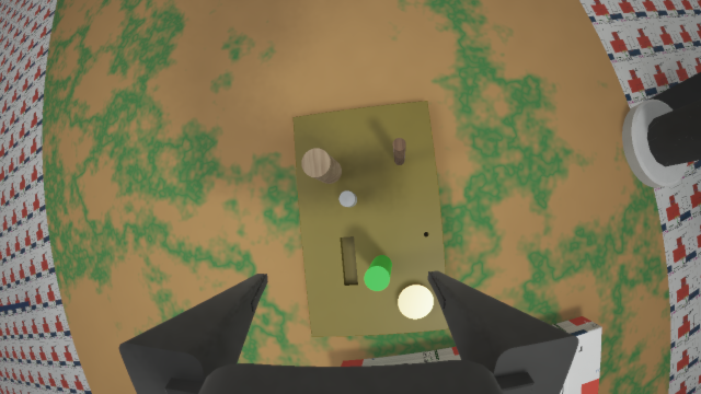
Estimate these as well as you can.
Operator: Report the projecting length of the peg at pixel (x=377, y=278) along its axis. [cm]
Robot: 6.4 cm
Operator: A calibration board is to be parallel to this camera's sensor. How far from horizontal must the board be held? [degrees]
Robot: 9°
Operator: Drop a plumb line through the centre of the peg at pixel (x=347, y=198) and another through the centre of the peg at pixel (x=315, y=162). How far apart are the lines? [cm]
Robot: 3.0 cm
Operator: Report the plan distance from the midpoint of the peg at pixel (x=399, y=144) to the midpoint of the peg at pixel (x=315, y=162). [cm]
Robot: 6.0 cm
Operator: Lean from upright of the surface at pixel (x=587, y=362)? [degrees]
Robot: 90°
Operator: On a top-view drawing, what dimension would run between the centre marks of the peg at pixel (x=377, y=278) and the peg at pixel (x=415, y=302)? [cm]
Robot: 4.1 cm
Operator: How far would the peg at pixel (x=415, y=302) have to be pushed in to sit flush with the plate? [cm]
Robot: 0.8 cm
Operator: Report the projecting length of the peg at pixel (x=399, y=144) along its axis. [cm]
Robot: 6.5 cm
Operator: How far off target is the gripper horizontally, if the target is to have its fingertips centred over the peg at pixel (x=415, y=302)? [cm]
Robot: 5.6 cm
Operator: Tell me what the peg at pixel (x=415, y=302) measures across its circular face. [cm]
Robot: 2.9 cm
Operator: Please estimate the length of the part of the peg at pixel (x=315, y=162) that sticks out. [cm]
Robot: 4.8 cm
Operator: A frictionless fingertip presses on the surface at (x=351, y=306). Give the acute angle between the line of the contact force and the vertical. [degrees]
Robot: 0°
